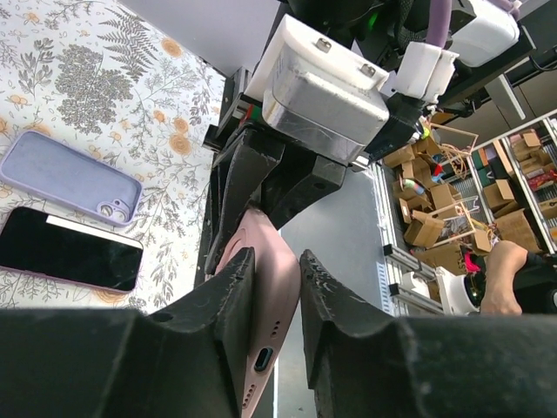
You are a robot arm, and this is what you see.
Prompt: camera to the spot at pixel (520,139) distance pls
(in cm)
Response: About 353.9 cm from the camera.

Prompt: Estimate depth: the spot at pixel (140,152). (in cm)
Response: Looks like 50.6 cm.

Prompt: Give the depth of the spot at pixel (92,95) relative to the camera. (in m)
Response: Approximately 0.486 m.

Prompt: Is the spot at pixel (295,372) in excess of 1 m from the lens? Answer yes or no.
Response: No

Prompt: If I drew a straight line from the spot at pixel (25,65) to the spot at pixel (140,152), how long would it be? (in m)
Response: roughly 0.173 m

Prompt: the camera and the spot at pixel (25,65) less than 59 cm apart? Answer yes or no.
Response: Yes

